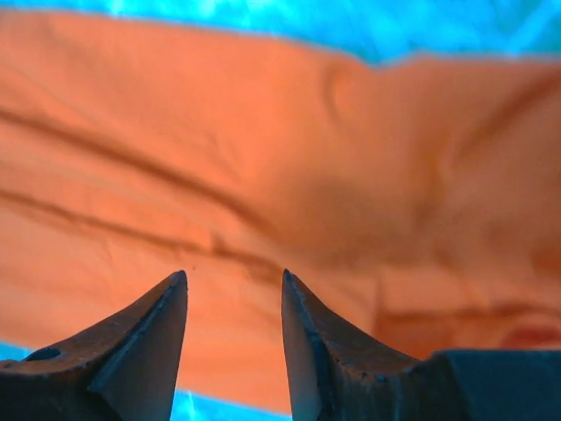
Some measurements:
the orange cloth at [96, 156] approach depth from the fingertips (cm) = 7.9
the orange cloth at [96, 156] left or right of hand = left
